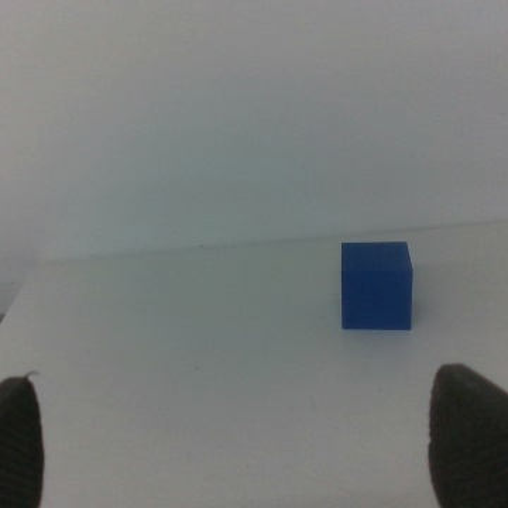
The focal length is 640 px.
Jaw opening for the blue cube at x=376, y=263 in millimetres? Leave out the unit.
49
